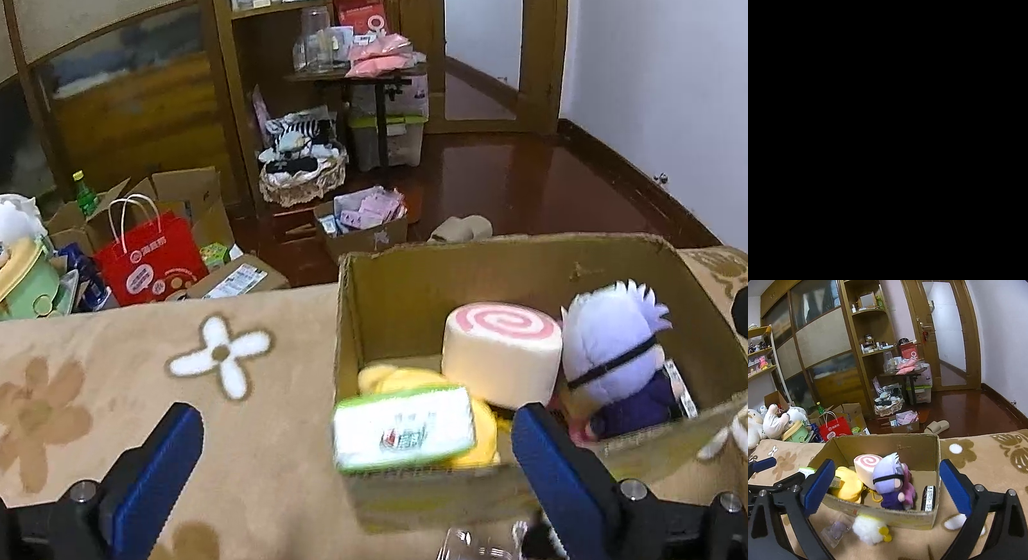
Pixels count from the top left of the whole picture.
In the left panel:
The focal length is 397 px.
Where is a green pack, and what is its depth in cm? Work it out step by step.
Position in the image: (404, 431)
Endpoints: (333, 439), (475, 417)
Size in pixels = √((475 − 333)² + (439 − 417)²) = 144 px
Actual size ≈ 5.4 cm
Distance = focal length × actual size / size in pixels = 397 × 5.4 / 144 = 14.9 cm
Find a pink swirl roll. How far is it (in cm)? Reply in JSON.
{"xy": [502, 353], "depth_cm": 22.8}
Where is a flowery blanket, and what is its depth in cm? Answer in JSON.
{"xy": [43, 391], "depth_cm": 30.4}
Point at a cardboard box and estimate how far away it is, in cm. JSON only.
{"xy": [396, 289], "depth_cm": 26.1}
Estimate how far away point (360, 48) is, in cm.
91.2
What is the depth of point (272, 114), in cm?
128.7
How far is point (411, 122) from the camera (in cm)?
134.9
